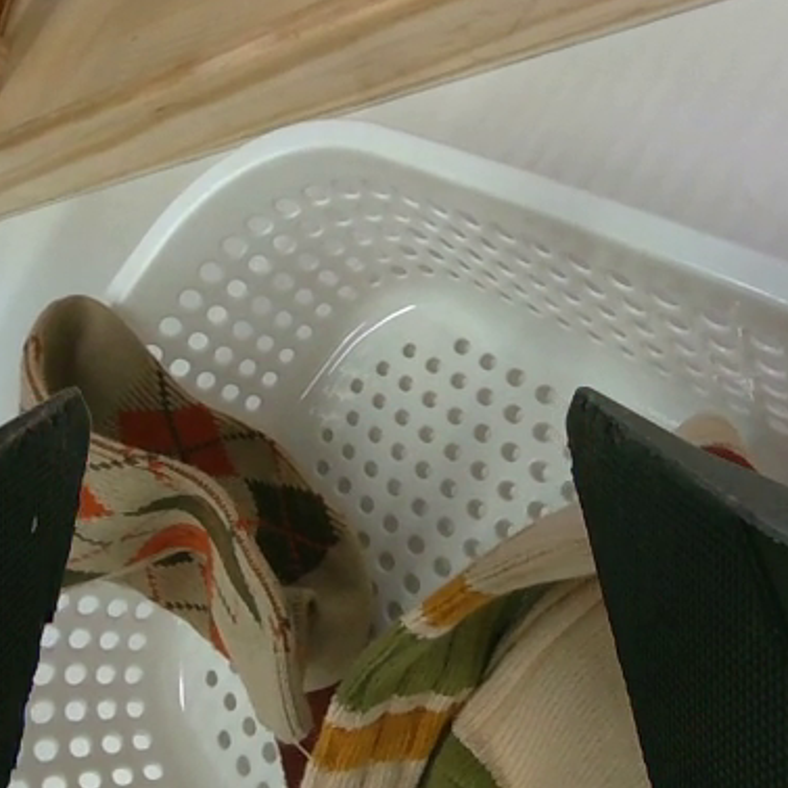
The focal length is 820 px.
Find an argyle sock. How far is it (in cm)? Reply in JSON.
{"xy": [199, 515], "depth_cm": 23.5}
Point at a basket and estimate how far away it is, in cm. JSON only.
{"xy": [398, 304], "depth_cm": 29.9}
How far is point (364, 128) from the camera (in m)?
0.23
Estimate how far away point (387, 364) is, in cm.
29.7
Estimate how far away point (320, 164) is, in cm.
24.4
